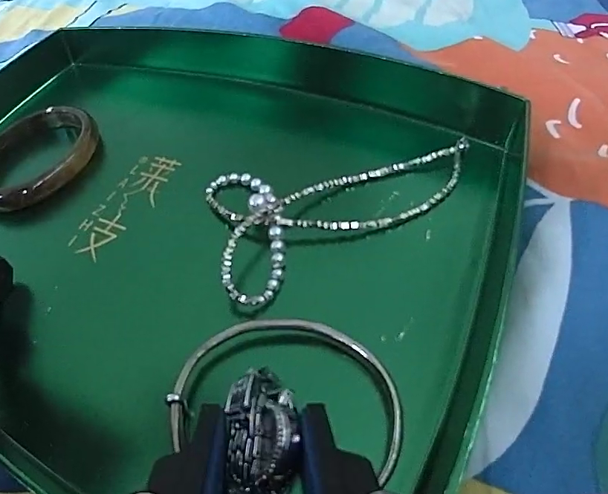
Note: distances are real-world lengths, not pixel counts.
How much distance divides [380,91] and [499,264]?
0.371ft

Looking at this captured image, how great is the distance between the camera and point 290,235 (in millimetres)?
174

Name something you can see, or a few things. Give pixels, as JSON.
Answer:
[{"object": "silver watch band", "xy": [262, 443]}, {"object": "thin silver bangle", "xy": [301, 326]}]

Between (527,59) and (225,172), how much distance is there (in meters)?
0.206

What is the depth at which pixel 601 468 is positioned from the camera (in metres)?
0.102

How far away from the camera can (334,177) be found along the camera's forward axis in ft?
0.637

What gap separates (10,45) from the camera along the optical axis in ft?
1.124

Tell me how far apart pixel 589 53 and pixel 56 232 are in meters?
0.345

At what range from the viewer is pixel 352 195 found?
0.616 ft

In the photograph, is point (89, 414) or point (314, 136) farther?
point (314, 136)

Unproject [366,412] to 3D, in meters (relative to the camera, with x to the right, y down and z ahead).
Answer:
(0.019, 0.049, 0.129)

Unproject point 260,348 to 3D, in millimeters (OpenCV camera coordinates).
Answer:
(-14, 32, 143)

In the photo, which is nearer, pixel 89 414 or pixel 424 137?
pixel 89 414

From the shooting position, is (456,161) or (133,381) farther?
(456,161)

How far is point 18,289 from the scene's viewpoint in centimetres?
16.0

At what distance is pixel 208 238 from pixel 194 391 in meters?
0.063

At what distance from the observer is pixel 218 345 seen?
0.141 metres

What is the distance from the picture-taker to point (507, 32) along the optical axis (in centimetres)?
29.4
